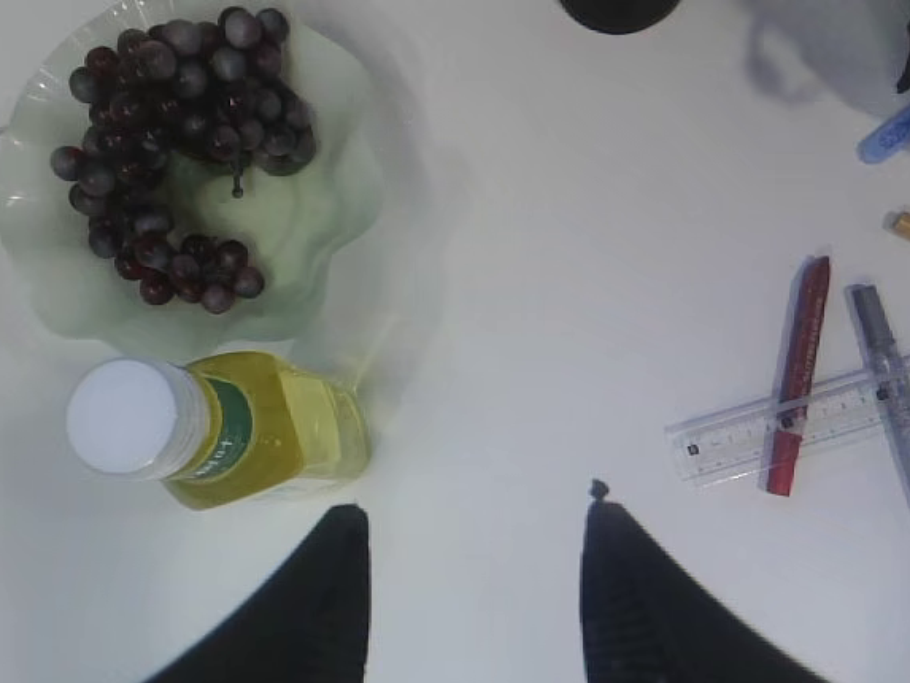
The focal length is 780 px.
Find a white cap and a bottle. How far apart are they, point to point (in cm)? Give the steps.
White cap: pixel (135, 412), depth ≈ 25.3 cm
Bottle: pixel (227, 428), depth ≈ 28.6 cm
Gap in the image plane ≈ 2.1 cm
Depth gap = 28.6 - 25.3 = 3.3 cm
Total distance = sqrt(gap in the image plane^2 + depth gap^2) = sqrt(2.1^2 + 3.3^2) = 3.9 cm
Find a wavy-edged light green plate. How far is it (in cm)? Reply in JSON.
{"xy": [297, 218], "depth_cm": 47.2}
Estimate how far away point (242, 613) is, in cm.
8.7
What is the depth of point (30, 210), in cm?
44.8
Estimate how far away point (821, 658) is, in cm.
40.5
